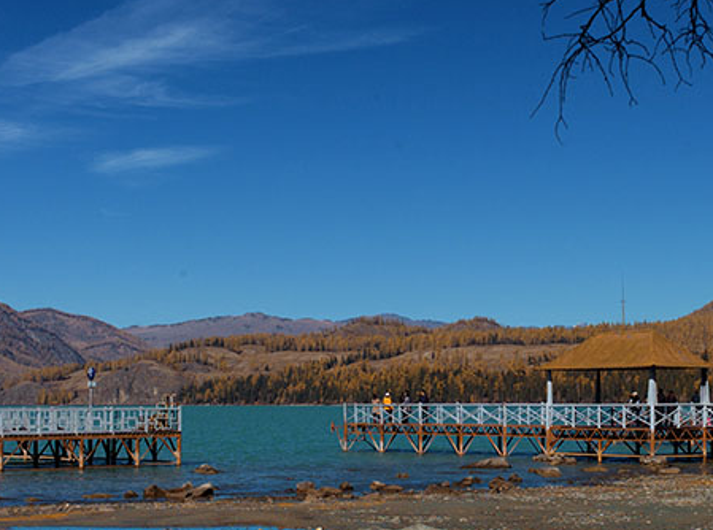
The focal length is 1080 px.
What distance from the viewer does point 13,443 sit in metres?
60.3

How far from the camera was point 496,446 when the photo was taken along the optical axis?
6308cm

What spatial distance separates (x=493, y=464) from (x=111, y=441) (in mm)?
21424

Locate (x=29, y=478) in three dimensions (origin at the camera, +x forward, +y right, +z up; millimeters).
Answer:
(48172, -13687, -9172)

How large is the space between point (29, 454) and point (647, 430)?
110ft

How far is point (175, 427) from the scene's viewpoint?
6201 centimetres

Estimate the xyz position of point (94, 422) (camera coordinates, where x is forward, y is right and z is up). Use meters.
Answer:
(60.36, -13.79, -8.57)

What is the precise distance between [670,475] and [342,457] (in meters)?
27.4

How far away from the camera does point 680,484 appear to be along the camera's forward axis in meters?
35.7

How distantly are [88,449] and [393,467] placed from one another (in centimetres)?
1700

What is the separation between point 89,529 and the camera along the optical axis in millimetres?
26310

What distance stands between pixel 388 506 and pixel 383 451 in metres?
41.3

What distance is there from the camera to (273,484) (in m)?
42.9

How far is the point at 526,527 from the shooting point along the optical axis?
2378 centimetres

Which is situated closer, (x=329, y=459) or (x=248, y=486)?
(x=248, y=486)

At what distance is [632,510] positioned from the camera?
88.5ft

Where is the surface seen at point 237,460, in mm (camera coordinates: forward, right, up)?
(62739, -6673, -11230)

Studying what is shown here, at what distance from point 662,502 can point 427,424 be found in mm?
40489

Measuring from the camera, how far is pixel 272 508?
31.6 meters
